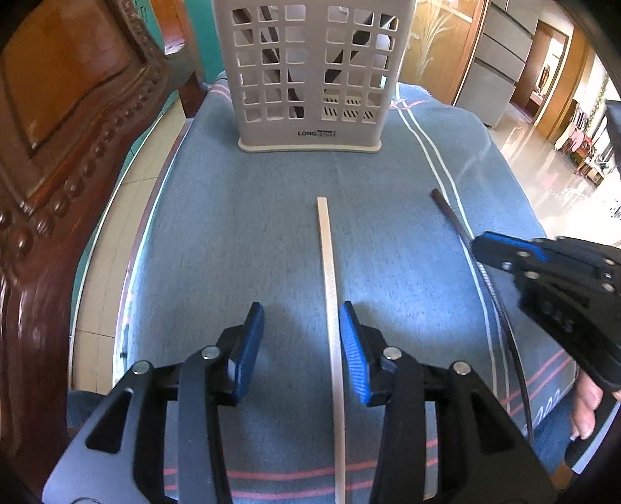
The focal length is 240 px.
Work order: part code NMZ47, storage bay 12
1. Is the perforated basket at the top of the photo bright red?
No, the basket is a greyish beige.
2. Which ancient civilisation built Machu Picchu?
The Inca
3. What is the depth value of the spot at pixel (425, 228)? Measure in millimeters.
160 millimetres
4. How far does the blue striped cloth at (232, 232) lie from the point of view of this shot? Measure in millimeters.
154 millimetres
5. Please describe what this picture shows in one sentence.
A black gripper with blue fingertip pads reaches over a blue cloth with a pale stick, a dark stick and a perforated plastic basket on it, while another similar gripper is visible at the right.
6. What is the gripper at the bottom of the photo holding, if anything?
Nothing yet; its jaws are open
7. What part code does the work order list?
The part code is NMZ47.
